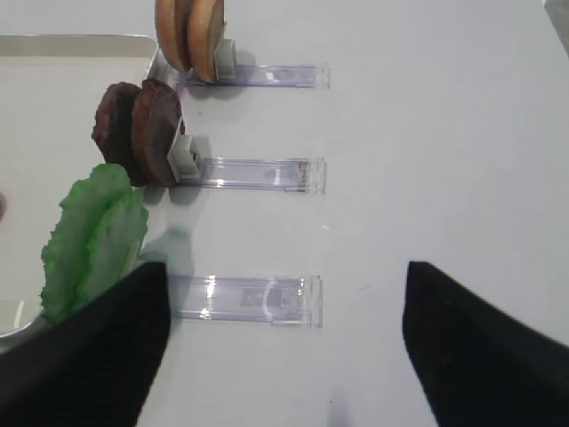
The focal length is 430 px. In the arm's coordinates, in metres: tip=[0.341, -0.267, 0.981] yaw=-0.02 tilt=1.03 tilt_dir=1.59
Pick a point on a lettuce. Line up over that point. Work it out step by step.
Lettuce: at (93, 236)
Going straight down, the gripper lands at: (299, 399)
Error right in the image ≈ -0.089 m
Error up in the image ≈ 0.052 m
Image right, in the arm's axes = (cos(yaw), sin(yaw)) = (cos(-0.02), sin(-0.02)) = (1.000, -0.020)
Image up, in the arm's axes = (-sin(yaw), cos(yaw)) = (0.020, 1.000)
Move = error right · image right + error up · image up = -0.089 · (1.000, -0.020) + 0.052 · (0.020, 1.000) = (-0.088, 0.054) m
Goal = tip + move = (0.341, -0.267) + (-0.088, 0.054) = (0.253, -0.213) m
Length of the move = √((-0.088)² + 0.054²) = 0.103 m
Already lined up (within 0.02 m)? 0.103 ≥ 0.02, so no
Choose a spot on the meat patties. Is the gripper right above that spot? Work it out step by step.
Meat patties: at (138, 132)
Going straight down, the gripper lands at: (299, 399)
Error right in the image ≈ -0.090 m
Error up in the image ≈ 0.131 m
Image right, in the arm's axes = (cos(yaw), sin(yaw)) = (cos(-0.02), sin(-0.02)) = (1.000, -0.020)
Image up, in the arm's axes = (-sin(yaw), cos(yaw)) = (0.020, 1.000)
Move = error right · image right + error up · image up = -0.090 · (1.000, -0.020) + 0.131 · (0.020, 1.000) = (-0.087, 0.133) m
Goal = tip + move = (0.341, -0.267) + (-0.087, 0.133) = (0.254, -0.134) m
Length of the move = √((-0.087)² + 0.133²) = 0.159 m
Lined up (within 0.02 m)? 0.159 ≥ 0.02, so no
